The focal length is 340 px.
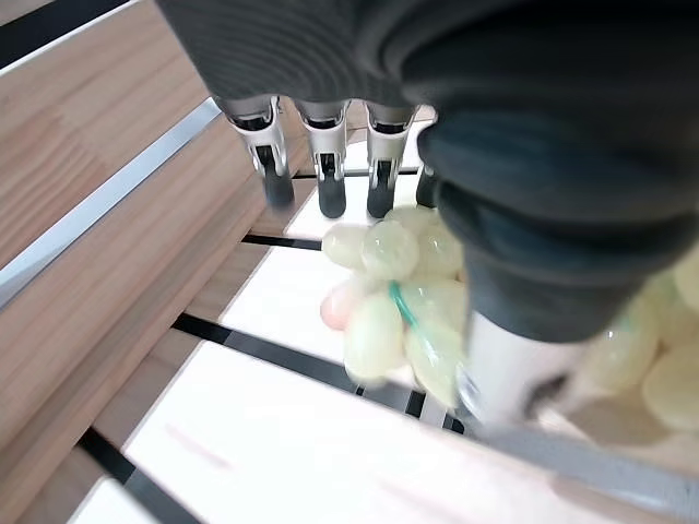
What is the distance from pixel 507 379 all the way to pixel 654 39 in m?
0.060

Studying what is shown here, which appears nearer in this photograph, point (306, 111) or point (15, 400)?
point (306, 111)

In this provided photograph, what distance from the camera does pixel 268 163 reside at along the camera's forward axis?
132mm

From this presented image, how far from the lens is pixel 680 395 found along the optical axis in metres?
0.097

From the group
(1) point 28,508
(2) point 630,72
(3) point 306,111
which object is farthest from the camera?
(1) point 28,508

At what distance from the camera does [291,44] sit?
65 millimetres

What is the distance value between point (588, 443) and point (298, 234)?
7.81 inches

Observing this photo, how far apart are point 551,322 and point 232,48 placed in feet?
0.268

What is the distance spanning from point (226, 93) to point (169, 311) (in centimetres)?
17.9

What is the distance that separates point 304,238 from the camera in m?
0.240

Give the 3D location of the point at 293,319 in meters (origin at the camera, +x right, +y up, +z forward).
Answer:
(-0.036, -0.020, 0.189)

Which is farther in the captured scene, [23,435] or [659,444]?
[23,435]

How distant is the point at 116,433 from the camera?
7.06 inches

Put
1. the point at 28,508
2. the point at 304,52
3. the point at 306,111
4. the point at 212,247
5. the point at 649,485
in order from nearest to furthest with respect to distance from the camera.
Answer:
the point at 304,52 → the point at 649,485 → the point at 306,111 → the point at 28,508 → the point at 212,247

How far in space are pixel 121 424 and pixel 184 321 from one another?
0.065m

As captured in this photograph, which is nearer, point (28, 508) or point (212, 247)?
point (28, 508)

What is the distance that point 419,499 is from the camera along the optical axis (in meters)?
0.112

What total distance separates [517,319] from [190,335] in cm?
19.9

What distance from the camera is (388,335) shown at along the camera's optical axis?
129 mm

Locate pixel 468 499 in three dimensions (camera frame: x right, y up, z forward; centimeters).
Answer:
(3.4, -6.8, 10.8)

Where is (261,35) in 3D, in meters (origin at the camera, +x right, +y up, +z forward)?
(-0.018, 0.047, 0.064)

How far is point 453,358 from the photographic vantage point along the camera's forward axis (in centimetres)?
11.8

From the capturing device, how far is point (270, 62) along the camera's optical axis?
71mm
